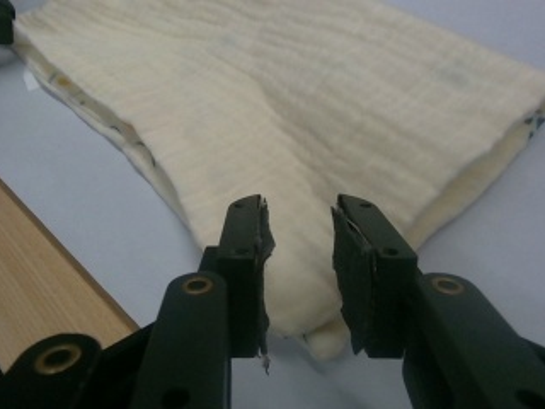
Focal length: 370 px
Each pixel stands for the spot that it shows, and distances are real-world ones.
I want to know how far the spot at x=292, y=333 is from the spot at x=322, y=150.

3.4 inches

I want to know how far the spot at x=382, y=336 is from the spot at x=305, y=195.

3.2 inches

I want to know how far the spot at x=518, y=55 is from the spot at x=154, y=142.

7.0 inches

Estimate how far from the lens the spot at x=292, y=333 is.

4.1 inches

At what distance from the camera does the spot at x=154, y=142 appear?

7.0 inches

